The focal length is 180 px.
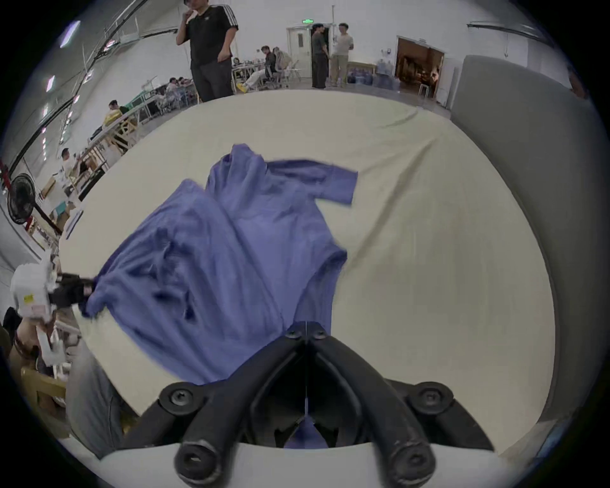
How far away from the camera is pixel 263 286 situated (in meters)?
0.210

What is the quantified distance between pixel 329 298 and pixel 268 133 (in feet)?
1.580

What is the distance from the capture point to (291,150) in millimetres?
386

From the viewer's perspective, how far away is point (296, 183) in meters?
0.300

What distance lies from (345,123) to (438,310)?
0.563 meters

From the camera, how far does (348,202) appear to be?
0.284 meters

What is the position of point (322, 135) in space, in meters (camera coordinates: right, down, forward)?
(0.047, -0.293, 0.431)

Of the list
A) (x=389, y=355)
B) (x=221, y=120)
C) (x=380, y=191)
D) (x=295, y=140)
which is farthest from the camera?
(x=221, y=120)

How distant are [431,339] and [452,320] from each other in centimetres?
4.3

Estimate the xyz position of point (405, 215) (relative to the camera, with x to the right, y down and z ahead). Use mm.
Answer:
(166, -46, 266)

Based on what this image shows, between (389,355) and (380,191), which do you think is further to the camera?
(380,191)

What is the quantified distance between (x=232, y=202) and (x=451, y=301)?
369 mm

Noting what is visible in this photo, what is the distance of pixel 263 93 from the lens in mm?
894

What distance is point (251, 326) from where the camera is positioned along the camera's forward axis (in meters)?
0.186

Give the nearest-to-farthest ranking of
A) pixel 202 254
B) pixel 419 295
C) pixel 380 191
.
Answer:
pixel 419 295
pixel 202 254
pixel 380 191

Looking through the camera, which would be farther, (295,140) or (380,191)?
(295,140)

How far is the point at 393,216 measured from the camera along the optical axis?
265mm

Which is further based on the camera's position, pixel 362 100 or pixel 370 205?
pixel 362 100

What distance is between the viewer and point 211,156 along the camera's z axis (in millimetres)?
405

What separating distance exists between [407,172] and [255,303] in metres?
0.385

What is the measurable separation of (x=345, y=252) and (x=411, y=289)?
0.101m

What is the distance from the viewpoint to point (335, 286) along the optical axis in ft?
0.690

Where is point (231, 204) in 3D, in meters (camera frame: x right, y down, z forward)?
(-0.123, -0.066, 0.282)
